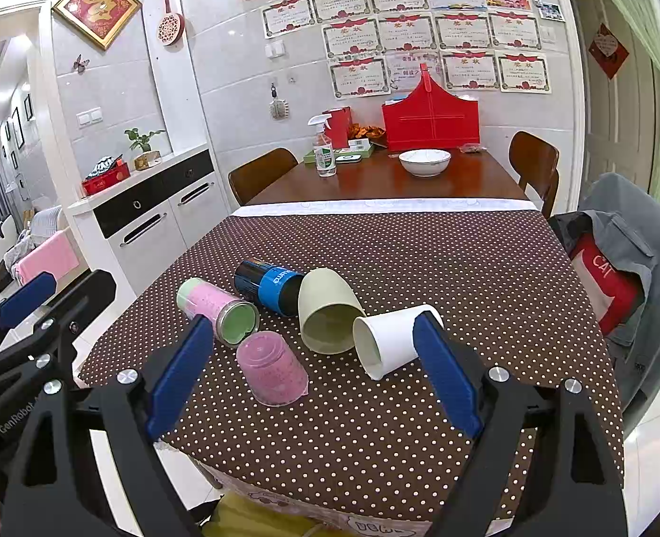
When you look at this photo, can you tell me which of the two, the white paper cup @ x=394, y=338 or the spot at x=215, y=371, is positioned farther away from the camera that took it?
The spot at x=215, y=371 is the more distant one.
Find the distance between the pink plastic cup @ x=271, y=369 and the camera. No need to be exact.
It's 28 cm away.
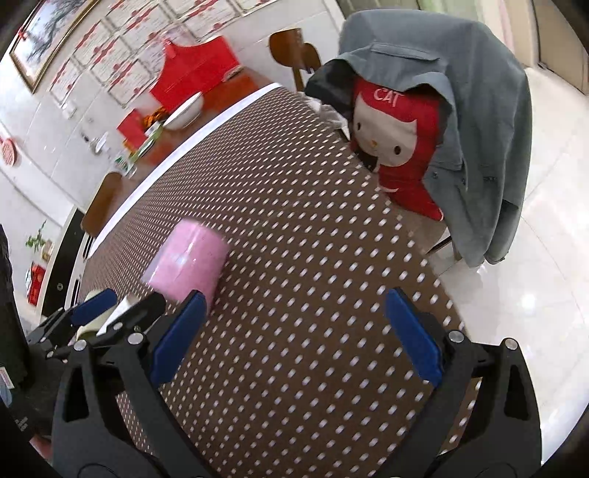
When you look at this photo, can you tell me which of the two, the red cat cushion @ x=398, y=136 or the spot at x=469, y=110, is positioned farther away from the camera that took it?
The red cat cushion @ x=398, y=136 is the more distant one.
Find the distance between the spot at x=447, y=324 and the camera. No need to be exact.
It's 10 cm away.
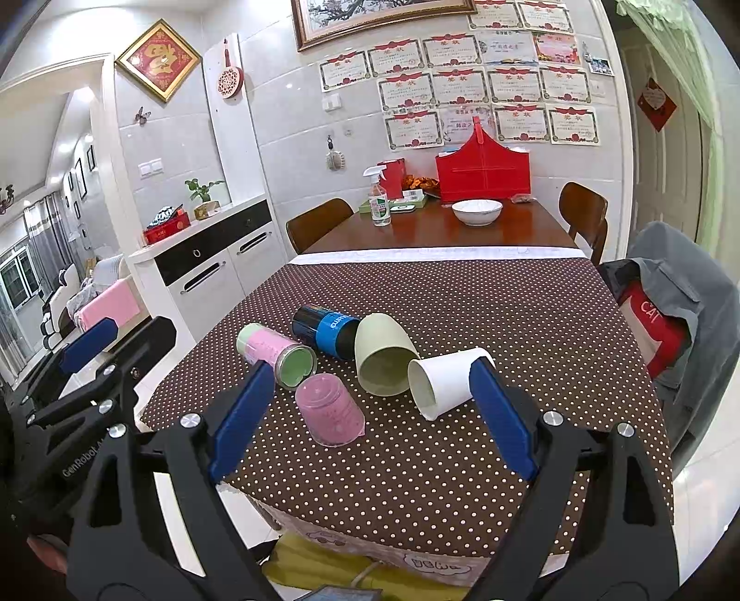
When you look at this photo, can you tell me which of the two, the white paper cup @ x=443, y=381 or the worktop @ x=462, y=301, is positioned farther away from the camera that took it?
The worktop is the more distant one.
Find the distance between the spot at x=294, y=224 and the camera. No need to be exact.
It's 107 cm away.
